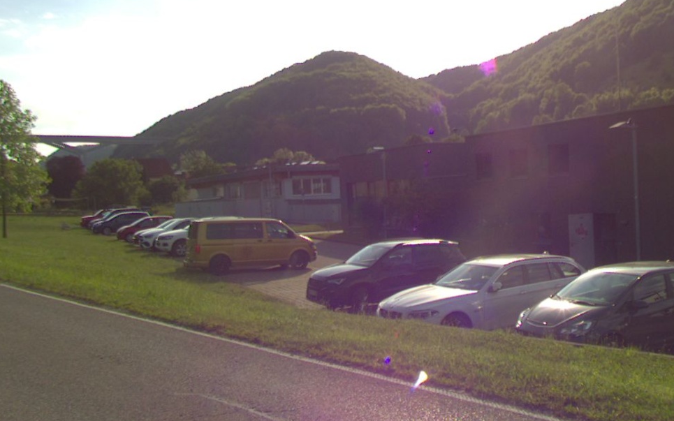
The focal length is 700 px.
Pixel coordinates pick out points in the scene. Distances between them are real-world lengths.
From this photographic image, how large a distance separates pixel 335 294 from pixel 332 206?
39.9 meters

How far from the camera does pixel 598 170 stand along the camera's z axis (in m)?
25.5

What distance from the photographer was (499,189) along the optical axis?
3108 centimetres

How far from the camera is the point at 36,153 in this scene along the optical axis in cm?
3824

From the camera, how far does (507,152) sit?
30.3m

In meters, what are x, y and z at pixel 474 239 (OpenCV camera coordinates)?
(6.66, 1.37, 32.99)

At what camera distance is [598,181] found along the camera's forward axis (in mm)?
25594

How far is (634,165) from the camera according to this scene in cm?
2082

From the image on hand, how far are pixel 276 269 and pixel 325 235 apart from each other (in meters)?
17.9

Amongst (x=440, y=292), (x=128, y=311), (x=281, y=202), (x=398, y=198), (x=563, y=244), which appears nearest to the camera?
(x=128, y=311)

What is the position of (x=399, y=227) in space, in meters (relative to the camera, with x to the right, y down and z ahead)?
(3.18, 0.80, 34.70)

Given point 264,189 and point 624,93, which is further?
point 264,189

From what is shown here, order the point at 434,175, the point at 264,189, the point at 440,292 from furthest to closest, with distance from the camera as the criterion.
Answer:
1. the point at 264,189
2. the point at 434,175
3. the point at 440,292

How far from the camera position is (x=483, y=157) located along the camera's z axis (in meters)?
33.3

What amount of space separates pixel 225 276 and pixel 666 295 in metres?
17.4

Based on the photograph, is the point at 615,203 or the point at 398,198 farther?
the point at 398,198

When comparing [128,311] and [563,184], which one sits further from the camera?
[563,184]

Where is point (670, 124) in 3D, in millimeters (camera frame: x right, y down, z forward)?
(11270, -2812, 22373)

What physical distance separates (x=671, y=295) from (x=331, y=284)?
25.9ft

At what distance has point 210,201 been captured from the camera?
81646mm

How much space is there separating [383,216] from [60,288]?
27336 mm

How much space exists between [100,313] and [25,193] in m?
30.9

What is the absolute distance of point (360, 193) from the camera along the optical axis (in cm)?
4480
